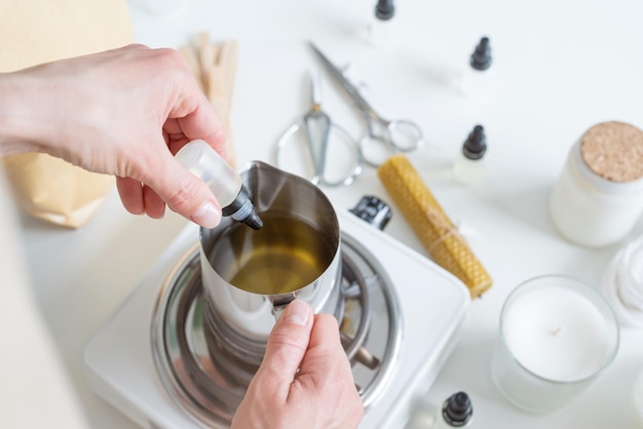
The segment joining the scissors at x=376, y=125 and the white candle at x=557, y=334 has a length of 234 mm.
As the crow flies, the glass candle holder at x=553, y=342 to the yellow honeycomb candle at x=432, y=224 is 127 mm.
From the look of it, the double boiler pot at x=272, y=254 is 790 mm from the camera.
Looking through the camera, the white candle at x=557, y=334 is about 806 mm away.
From the viewpoint of this photo, the glass candle holder at x=553, y=342 is 803 mm away.
The distance from the camera to the scissors at x=376, y=125 is 940 mm.
Measured in 3D, the distance from the white dropper bottle at x=220, y=181 to the double boiler pot at x=272, y=254 is 97 mm.
For the yellow honeycomb candle at x=432, y=224 versus the white dropper bottle at x=220, y=181, the deeper object is the yellow honeycomb candle.
